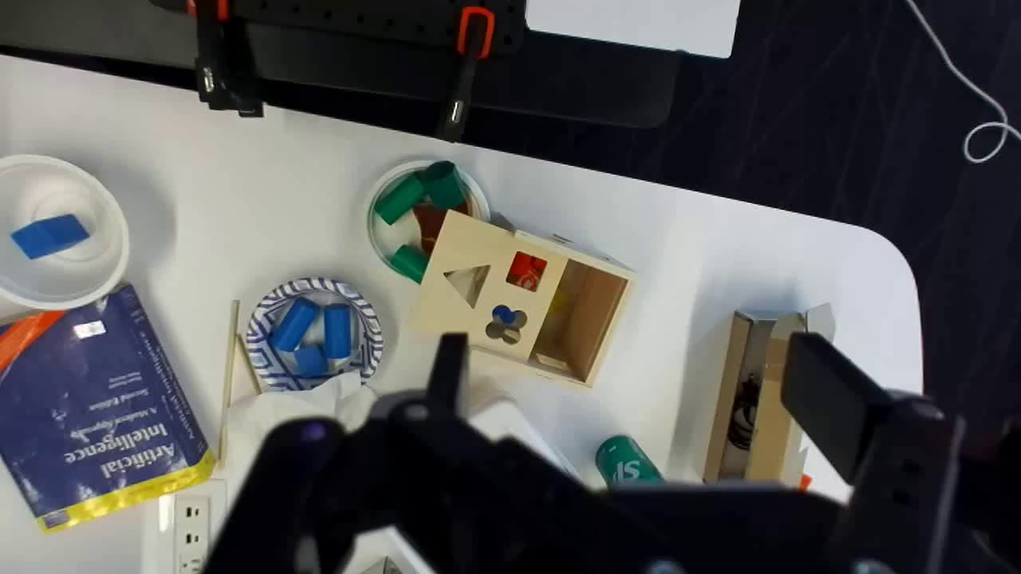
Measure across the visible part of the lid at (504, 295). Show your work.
True size ≈ 14.2 cm
Endpoints: (428, 267), (547, 311)
Apparent size = √((547 − 428)² + (311 − 267)²) = 127 px
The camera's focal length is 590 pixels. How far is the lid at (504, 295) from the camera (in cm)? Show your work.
Distance from the camera = focal length × true size ÷ apparent size = 590 × 14.2 ÷ 127 = 66.0 cm
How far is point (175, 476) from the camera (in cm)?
66.5
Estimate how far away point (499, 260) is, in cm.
63.4
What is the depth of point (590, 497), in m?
0.086
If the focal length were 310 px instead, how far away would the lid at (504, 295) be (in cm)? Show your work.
Distance from the camera = focal length × true size ÷ apparent size = 310 × 14.2 ÷ 127 = 34.7 cm
